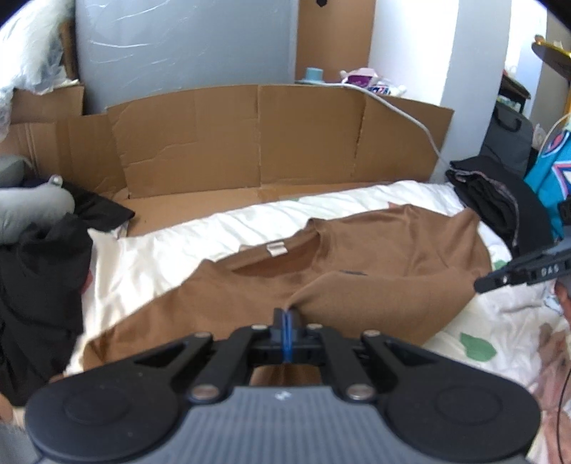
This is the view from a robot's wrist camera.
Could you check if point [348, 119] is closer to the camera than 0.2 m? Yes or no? No
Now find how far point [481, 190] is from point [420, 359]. ~0.555 m
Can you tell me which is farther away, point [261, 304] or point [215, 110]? Point [215, 110]
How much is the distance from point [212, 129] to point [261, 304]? ~0.344 m
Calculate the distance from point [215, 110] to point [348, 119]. ~0.260 m
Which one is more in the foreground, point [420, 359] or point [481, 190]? Point [420, 359]
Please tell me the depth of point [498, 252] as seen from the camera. ~0.397 m
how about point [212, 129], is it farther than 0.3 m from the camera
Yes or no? Yes
